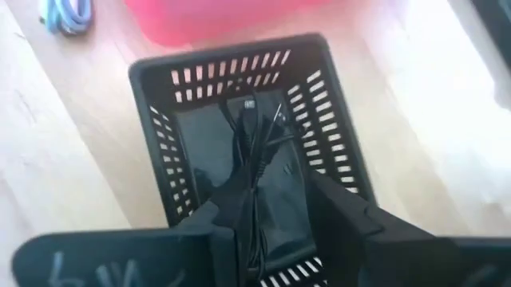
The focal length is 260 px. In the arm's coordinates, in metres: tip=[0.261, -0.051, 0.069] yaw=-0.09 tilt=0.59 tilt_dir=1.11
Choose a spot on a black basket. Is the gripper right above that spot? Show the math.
Black basket: at (248, 151)
Where the gripper would land: (243, 188)
Offset right in the picture ≈ 0.001 m
Offset up in the picture ≈ 0.025 m
Picture right, in the arm's axes = (cos(yaw), sin(yaw)) = (cos(-0.09), sin(-0.09)) = (0.996, -0.090)
Picture up, in the arm's axes = (-sin(yaw), cos(yaw)) = (0.090, 0.996)
Move = offset right × picture right + offset up × picture up = 0.001 × (0.996, -0.090) + 0.025 × (0.090, 0.996) = (0.003, 0.025) m
Goal = tip + move = (0.261, -0.051) + (0.003, 0.025) = (0.264, -0.026) m
Length of the move = √(0.003² + 0.025²) = 0.025 m
Lined up (within 0.02 m)? 0.025 ≥ 0.02, so no
